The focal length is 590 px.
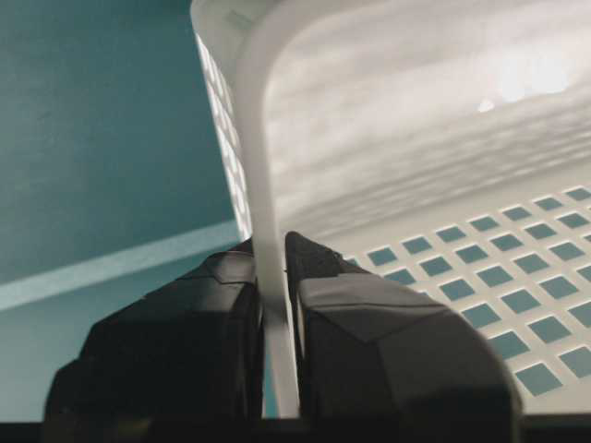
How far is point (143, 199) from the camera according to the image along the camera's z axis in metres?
0.269

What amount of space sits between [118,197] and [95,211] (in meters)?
0.012

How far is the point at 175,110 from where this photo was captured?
0.836ft

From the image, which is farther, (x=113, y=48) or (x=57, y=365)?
(x=57, y=365)

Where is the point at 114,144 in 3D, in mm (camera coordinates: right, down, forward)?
(-73, -32, 252)

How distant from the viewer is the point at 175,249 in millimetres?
286

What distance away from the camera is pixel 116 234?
0.272 metres

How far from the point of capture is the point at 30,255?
262 mm

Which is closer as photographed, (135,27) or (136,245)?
(135,27)

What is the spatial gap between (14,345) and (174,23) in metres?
0.169

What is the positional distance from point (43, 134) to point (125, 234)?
5.9 centimetres

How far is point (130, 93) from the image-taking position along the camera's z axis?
0.804ft

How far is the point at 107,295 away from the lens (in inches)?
11.23

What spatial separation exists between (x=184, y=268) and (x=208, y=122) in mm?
76

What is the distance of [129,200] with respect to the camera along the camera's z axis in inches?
10.49

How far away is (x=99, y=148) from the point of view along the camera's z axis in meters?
0.251

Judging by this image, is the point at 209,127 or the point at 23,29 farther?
the point at 209,127

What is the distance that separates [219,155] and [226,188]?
18 millimetres

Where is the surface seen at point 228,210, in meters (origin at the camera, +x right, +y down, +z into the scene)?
(-0.027, -0.003, 0.286)

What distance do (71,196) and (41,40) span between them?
6.7 cm

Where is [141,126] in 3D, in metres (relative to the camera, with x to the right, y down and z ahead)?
(-0.062, -0.039, 0.253)
